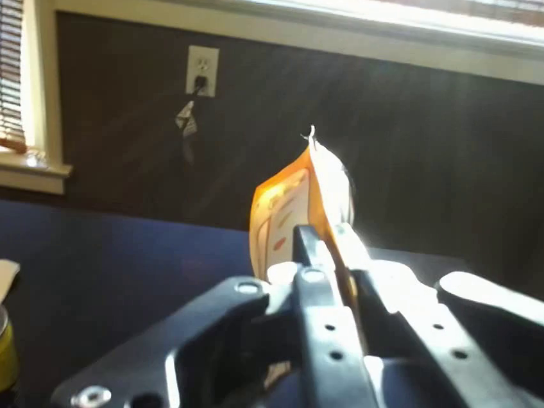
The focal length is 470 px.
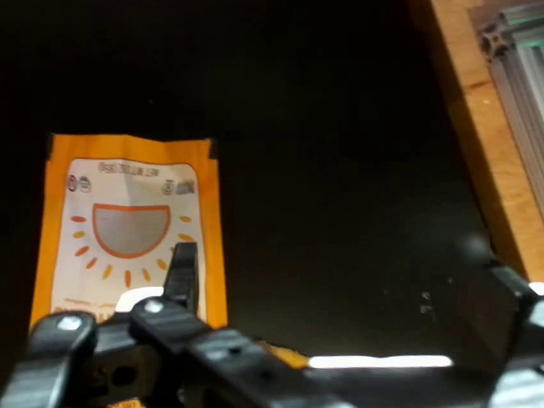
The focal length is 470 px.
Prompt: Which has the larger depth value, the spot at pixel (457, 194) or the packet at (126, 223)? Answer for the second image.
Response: The spot at pixel (457, 194).

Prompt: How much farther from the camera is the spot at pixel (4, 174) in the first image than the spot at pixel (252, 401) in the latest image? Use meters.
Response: 1.045 m.

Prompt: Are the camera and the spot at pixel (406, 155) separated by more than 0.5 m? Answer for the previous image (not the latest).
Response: Yes.

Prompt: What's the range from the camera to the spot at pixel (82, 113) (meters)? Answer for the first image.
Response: 1.102 m.

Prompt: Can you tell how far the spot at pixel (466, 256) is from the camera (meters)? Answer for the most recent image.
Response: 0.154 m.

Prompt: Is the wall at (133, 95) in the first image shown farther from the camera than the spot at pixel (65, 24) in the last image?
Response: Yes.

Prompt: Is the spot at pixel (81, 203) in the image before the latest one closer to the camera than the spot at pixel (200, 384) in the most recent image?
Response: No.

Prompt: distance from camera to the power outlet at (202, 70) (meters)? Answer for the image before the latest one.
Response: 1.057 m.

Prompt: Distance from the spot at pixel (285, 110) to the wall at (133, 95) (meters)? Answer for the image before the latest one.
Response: 0.359 m.

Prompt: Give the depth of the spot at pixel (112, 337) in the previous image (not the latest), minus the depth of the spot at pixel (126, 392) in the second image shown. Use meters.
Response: 0.357 m.

